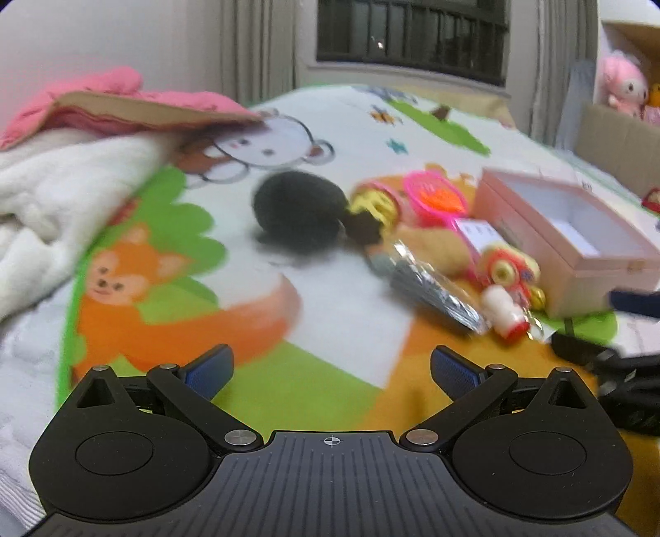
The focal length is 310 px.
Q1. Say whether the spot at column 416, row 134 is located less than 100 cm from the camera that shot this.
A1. Yes

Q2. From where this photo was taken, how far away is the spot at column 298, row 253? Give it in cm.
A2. Approximately 28.2 cm

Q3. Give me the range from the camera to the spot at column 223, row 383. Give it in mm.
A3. Approximately 123 mm

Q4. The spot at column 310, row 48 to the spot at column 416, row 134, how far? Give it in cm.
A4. Approximately 162.2 cm

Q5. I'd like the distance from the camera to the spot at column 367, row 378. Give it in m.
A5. Approximately 0.173 m

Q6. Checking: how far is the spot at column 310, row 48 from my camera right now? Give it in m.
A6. Approximately 1.642 m

